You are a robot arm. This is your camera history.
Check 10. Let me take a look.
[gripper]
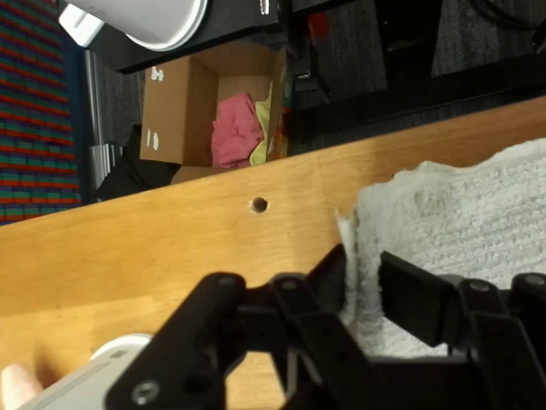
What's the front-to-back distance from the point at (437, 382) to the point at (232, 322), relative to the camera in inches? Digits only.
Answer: 0.8
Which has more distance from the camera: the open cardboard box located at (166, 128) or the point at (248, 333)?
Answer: open cardboard box located at (166, 128)
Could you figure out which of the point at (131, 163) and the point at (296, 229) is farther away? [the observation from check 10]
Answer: point at (131, 163)
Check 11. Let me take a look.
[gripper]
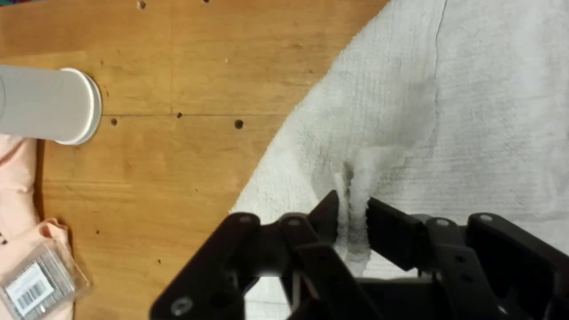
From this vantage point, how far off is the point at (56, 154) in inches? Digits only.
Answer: 16.0
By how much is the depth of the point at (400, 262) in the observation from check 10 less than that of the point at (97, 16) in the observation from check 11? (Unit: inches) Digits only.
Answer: 9.0
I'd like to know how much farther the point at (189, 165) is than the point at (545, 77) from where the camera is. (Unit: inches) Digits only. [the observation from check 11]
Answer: 6.1
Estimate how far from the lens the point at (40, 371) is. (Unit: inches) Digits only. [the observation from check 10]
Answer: 11.9
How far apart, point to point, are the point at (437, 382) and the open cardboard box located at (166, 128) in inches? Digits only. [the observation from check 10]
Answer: 43.1
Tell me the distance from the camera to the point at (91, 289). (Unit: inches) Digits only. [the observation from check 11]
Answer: 15.5
